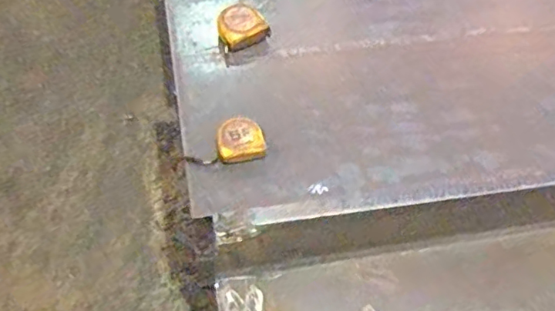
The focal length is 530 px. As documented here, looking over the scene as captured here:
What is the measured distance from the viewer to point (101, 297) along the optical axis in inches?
54.50

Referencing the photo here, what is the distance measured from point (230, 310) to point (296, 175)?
245 millimetres

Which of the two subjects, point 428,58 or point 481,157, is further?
point 428,58

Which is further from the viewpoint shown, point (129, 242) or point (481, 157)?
point (129, 242)

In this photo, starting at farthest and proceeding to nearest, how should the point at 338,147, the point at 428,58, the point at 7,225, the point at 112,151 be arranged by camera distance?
the point at 112,151 > the point at 7,225 > the point at 428,58 > the point at 338,147

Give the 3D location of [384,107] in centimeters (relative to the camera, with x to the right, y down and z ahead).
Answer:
(17.3, -7.8, 85.9)

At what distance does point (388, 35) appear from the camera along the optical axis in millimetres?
915

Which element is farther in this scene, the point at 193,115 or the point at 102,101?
the point at 102,101

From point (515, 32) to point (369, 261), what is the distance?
0.502m

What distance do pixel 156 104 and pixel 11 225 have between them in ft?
1.754

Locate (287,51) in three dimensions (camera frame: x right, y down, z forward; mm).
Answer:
(17, -173, 882)

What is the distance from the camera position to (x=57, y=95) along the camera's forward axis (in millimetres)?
1623

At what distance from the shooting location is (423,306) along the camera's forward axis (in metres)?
0.870

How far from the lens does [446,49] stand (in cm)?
92.9

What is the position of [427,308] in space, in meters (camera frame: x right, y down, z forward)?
(0.246, 0.252, 0.869)

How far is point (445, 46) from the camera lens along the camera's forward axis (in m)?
0.930

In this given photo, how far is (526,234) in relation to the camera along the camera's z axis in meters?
0.926

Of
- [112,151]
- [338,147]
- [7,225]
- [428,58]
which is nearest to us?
[338,147]

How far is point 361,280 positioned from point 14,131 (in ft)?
3.825

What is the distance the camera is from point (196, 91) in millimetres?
861

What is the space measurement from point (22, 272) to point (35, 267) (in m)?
0.035

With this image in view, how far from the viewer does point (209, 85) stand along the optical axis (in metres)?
0.864

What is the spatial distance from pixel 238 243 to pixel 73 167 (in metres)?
0.992
